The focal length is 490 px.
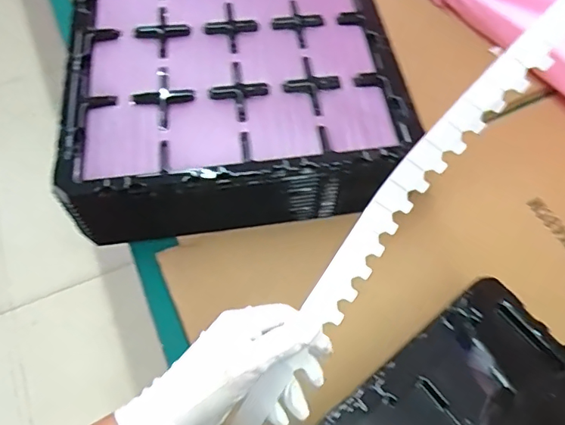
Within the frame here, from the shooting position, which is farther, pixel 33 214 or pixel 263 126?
pixel 33 214

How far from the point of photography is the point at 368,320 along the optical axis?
54.2 cm

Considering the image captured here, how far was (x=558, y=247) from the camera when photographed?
0.570m

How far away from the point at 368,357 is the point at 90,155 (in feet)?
1.172

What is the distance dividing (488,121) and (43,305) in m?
1.194

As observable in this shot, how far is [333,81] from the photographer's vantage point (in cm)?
56.3

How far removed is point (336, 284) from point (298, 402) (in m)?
0.091

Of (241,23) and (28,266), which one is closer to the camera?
(241,23)

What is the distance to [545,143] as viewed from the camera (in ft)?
2.125

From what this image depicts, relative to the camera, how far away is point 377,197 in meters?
0.384

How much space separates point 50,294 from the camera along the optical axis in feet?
4.455

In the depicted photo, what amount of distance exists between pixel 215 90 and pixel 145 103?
7.7 cm

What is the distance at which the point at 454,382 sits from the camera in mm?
445

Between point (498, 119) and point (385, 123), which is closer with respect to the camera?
point (385, 123)

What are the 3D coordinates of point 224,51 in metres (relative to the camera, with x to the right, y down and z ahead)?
(-0.069, -0.193, 0.588)

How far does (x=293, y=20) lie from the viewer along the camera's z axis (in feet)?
2.027

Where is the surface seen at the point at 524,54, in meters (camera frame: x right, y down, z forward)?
(0.165, -0.107, 0.323)

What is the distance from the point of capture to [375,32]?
1.990ft

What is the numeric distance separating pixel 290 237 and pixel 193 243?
4.48 inches

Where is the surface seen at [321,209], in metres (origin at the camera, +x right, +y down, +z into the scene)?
(0.046, -0.004, 0.566)

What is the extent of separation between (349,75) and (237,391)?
14.69 inches

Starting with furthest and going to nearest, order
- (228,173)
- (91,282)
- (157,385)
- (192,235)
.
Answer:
(91,282), (192,235), (228,173), (157,385)

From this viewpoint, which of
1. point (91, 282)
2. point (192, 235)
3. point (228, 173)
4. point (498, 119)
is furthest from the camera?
point (91, 282)
